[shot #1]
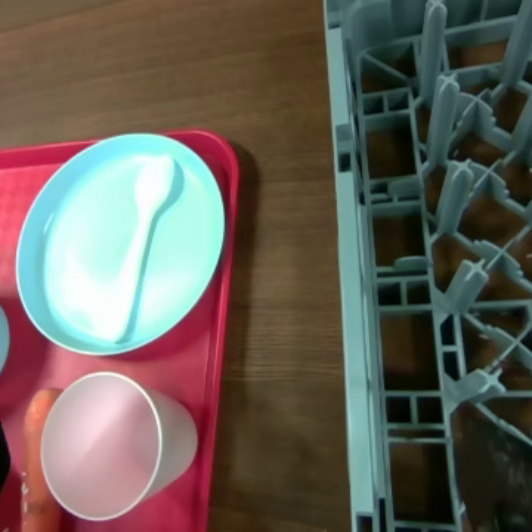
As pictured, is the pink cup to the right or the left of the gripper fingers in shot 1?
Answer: left
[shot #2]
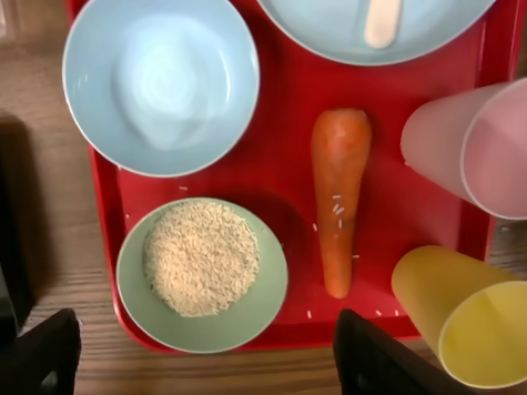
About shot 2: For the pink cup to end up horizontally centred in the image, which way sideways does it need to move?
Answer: left
